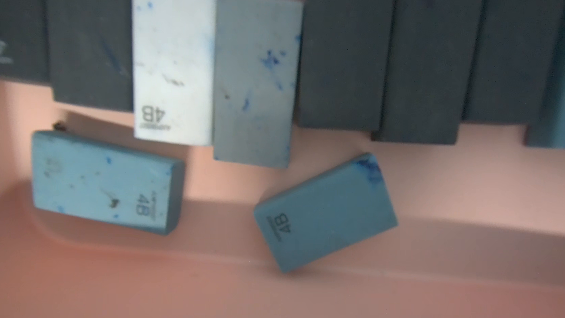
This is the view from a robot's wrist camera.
Tell me how long the blue eraser at (333, 211) is, end to end. (Unit: centimetres) No need to be exact. Say it as you would aloud. Four centimetres
What's the depth to the blue-stained white eraser at (259, 23) (centimetres)? No need to be exact. Say it as you would aloud. Six centimetres
Exceeds 5 centimetres in width: the blue eraser at (333, 211)? No
how far away is the blue-stained white eraser at (259, 23) from the blue eraser at (333, 211)
(Unit: centimetres) No need to be exact. Say it as you would aloud. Six centimetres
